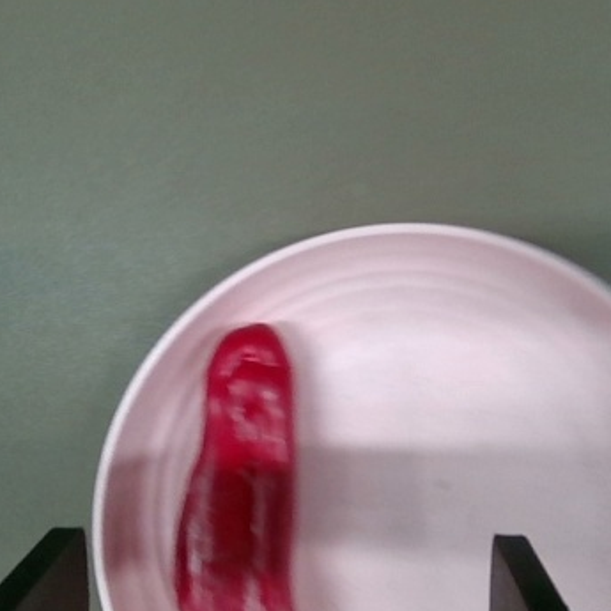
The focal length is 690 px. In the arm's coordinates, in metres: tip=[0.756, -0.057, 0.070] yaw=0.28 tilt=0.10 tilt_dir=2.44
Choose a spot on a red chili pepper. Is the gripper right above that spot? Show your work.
Red chili pepper: at (234, 528)
Spot straight below the gripper: (315, 495)
Offset right in the picture ~ -0.023 m
Offset up in the picture ~ -0.003 m
Picture right, in the arm's axes = (cos(yaw), sin(yaw)) = (cos(0.28), sin(0.28)) = (0.961, 0.276)
Picture up, in the arm's axes = (-sin(yaw), cos(yaw)) = (-0.276, 0.961)
Move = offset right * picture right + offset up * picture up = -0.023 * (0.961, 0.276) + (-0.003) * (-0.276, 0.961) = (-0.021, -0.009) m
New position = tip + move = (0.756, -0.057) + (-0.021, -0.009) = (0.735, -0.066) m
Length of the move = sqrt((-0.021)**2 + (-0.009)**2) = 0.023 m
Lined up (within 0.02 m)? 0.023 >= 0.02, so no
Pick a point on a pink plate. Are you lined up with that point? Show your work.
Pink plate: at (487, 394)
Spot straight below the gripper: (315, 495)
Offset right in the picture ~ 0.059 m
Offset up in the picture ~ 0.034 m
Picture right, in the arm's axes = (cos(yaw), sin(yaw)) = (cos(0.28), sin(0.28)) = (0.961, 0.276)
Picture up, in the arm's axes = (-sin(yaw), cos(yaw)) = (-0.276, 0.961)
Move = offset right * picture right + offset up * picture up = 0.059 * (0.961, 0.276) + 0.034 * (-0.276, 0.961) = (0.047, 0.049) m
New position = tip + move = (0.756, -0.057) + (0.047, 0.049) = (0.803, -0.008) m
Length of the move = sqrt(0.047**2 + 0.049**2) = 0.068 m
Lined up (within 0.02 m)? 0.068 >= 0.02, so no
